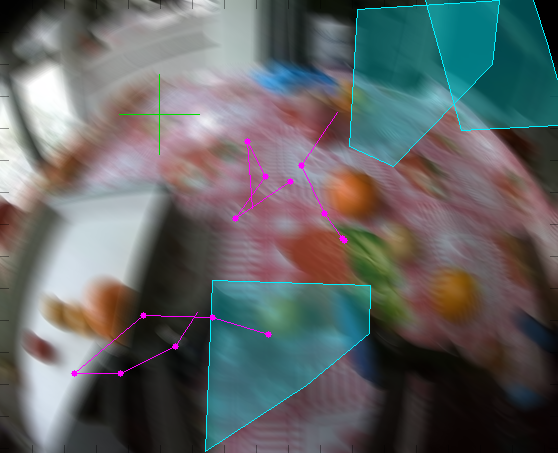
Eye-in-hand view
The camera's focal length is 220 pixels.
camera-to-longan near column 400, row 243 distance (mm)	129
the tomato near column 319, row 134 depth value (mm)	210
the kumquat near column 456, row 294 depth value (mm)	94
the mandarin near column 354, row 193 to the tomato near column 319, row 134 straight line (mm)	107
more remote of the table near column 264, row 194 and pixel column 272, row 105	pixel column 272, row 105
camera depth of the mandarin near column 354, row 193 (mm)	142
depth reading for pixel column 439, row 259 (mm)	144
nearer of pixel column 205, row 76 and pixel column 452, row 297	pixel column 452, row 297
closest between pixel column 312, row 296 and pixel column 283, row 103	pixel column 312, row 296
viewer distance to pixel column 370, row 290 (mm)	130
